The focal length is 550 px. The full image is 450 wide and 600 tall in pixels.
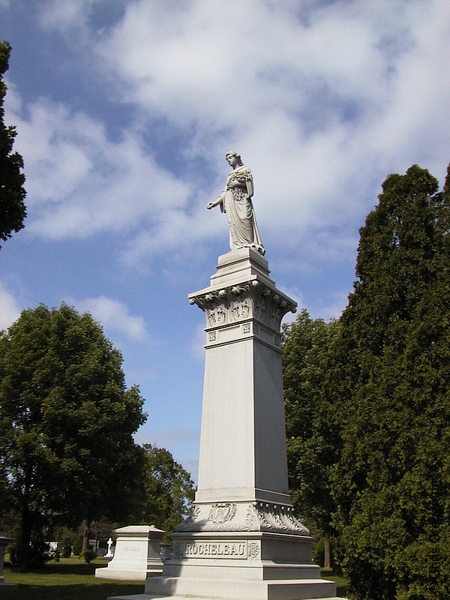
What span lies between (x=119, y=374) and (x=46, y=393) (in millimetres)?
3982

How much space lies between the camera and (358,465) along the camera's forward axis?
10.4 metres

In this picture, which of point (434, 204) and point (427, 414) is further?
point (434, 204)

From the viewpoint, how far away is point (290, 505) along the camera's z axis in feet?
38.4

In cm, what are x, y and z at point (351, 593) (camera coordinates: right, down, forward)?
(239, 555, 1032)

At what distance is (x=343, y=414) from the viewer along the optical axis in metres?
11.8

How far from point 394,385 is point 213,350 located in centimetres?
408

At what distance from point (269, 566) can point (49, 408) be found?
1518 centimetres

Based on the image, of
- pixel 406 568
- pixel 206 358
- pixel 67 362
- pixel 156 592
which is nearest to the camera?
pixel 406 568

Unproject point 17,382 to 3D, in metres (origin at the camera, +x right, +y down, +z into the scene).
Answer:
(-9.14, 3.65, 24.05)

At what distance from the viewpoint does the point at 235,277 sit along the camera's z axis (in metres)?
12.8

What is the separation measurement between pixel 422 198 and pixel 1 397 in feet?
63.0

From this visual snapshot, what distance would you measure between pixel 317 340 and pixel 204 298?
47.1 feet

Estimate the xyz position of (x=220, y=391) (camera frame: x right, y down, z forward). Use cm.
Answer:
(-11, 201, 1192)

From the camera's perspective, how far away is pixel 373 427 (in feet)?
34.2

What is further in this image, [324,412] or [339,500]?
[324,412]

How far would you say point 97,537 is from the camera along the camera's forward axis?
62.3 metres

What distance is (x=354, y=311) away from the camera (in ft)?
39.8

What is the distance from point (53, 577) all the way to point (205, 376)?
1312 centimetres

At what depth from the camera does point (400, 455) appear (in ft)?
31.9

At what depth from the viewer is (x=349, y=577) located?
10258 mm

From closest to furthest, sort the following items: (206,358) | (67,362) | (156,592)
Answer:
(156,592)
(206,358)
(67,362)

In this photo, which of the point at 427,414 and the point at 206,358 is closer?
the point at 427,414
